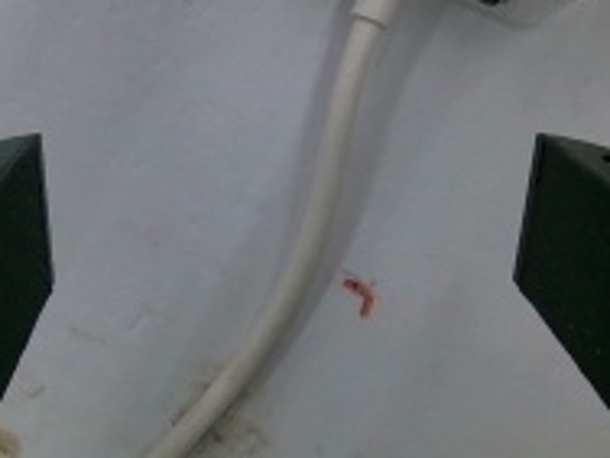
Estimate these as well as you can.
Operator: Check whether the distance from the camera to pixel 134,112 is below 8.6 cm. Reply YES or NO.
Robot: NO
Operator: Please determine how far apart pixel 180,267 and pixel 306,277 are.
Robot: About 3.5 cm, straight-line.
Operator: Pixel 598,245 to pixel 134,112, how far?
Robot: My estimate is 12.9 cm.
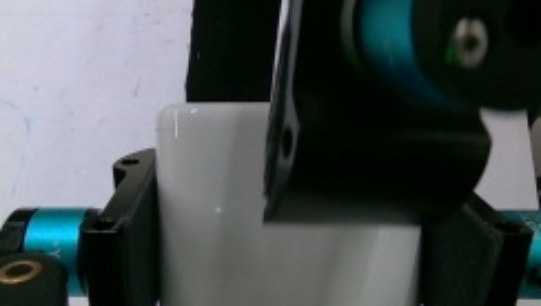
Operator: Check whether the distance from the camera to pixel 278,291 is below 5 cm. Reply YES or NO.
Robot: NO
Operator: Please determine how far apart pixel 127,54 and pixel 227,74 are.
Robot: About 21.2 cm, straight-line.
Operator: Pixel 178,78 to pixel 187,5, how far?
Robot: My estimate is 6.1 cm.
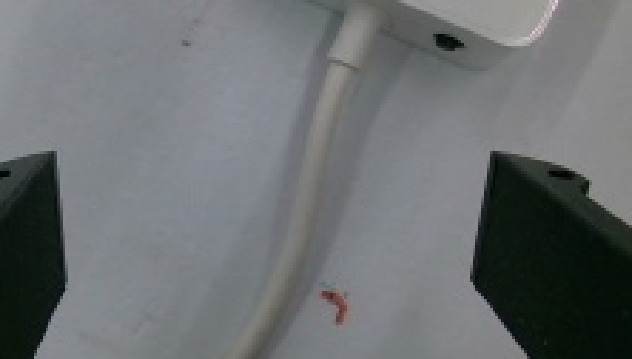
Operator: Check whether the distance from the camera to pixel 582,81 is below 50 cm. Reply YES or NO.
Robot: YES
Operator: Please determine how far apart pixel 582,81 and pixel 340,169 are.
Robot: About 7.7 cm, straight-line.
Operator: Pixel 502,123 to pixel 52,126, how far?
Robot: My estimate is 13.9 cm.
